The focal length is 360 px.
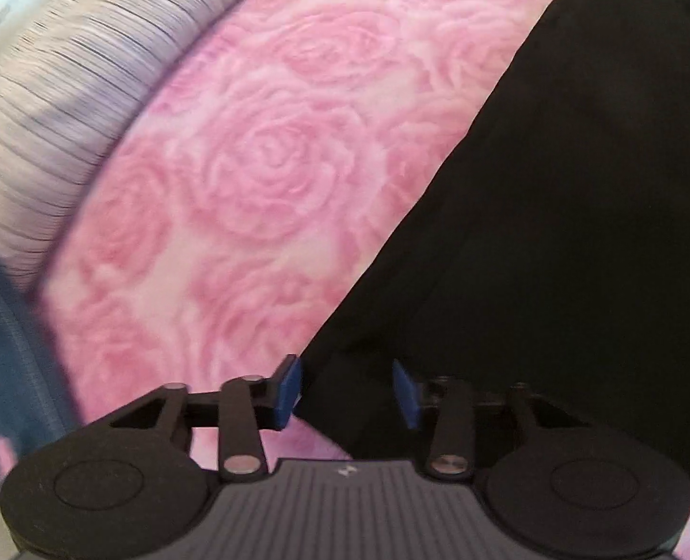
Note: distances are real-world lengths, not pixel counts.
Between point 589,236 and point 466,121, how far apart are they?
93mm

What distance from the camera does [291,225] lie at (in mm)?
193

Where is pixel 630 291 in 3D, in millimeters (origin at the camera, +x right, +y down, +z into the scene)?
(139, 4, 131)

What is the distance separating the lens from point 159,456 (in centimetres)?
5.9

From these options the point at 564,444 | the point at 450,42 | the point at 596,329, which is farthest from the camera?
the point at 450,42

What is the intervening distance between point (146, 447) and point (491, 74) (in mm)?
244

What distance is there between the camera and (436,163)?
0.584 feet

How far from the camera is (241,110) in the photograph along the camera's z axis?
22.6 cm

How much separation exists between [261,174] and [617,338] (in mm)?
218

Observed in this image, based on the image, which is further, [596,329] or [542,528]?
[596,329]

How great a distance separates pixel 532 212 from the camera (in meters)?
0.153

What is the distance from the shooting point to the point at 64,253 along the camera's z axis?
0.262 metres

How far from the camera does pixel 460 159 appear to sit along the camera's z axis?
0.172 m

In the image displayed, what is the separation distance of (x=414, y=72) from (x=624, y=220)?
15.2cm

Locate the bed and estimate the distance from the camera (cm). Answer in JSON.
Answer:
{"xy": [240, 173], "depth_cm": 21.2}

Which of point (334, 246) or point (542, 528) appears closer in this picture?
point (542, 528)

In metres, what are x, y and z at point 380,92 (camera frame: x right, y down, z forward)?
(0.021, -0.117, 0.197)

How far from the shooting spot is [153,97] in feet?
0.862
